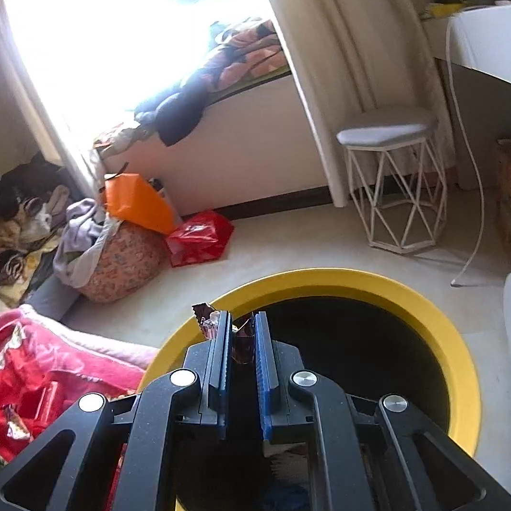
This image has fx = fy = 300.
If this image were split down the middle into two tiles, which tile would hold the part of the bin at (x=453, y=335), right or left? Right
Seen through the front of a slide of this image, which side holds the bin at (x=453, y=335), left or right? Right
